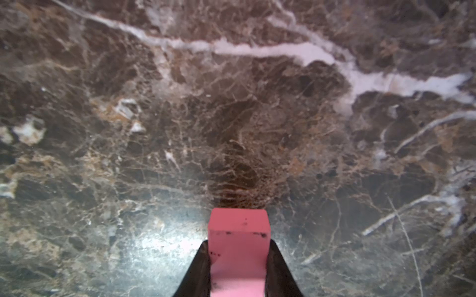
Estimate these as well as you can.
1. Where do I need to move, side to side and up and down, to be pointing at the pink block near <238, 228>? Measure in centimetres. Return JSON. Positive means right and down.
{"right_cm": 0.1, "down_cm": -2.5}
